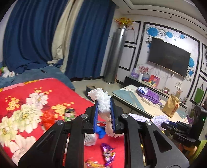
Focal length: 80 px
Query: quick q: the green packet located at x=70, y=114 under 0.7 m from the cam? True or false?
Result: true
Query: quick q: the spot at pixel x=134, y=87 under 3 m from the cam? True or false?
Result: true
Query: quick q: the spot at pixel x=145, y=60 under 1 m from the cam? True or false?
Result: false
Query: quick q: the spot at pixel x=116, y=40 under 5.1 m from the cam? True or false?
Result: true
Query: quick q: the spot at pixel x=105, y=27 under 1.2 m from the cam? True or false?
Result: false
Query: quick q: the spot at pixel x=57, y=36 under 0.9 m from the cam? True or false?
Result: false
